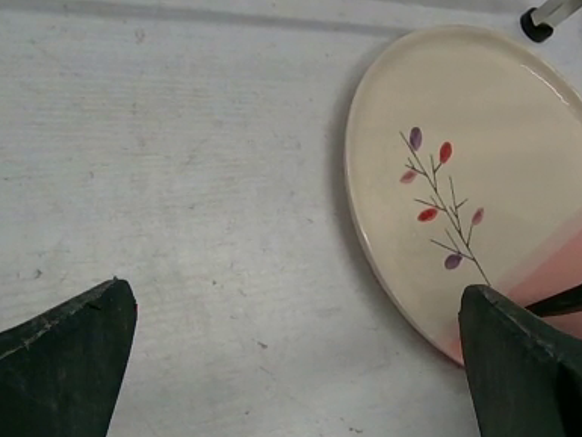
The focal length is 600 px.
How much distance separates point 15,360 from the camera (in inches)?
3.77

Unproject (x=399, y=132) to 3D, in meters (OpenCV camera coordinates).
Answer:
(0.060, -0.047, 0.323)

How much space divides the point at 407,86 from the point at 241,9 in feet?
0.332

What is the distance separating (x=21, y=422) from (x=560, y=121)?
37.4 cm

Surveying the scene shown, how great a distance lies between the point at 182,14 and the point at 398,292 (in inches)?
6.73

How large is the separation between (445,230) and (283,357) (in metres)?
0.116

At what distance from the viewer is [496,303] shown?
12.2 centimetres

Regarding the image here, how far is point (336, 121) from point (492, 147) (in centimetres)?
10.4

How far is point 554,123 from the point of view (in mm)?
380

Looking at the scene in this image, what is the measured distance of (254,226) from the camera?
27.3cm

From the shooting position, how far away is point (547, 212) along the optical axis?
1.156 ft

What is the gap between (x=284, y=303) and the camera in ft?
0.877

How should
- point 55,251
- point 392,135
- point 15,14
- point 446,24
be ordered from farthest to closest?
point 446,24 → point 392,135 → point 15,14 → point 55,251

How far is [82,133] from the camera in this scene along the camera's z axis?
254 millimetres

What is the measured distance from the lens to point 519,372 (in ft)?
0.337

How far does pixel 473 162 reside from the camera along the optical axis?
339mm

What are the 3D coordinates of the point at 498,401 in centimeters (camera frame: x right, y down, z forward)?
(4.1, 3.6, 11.5)

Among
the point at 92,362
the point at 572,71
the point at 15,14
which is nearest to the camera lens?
the point at 92,362

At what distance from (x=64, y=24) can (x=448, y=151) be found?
0.675 feet

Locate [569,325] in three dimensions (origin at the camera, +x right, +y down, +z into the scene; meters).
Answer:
(0.155, 0.060, 0.322)

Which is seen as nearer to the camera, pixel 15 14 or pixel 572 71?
pixel 15 14

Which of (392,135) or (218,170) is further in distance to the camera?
(392,135)
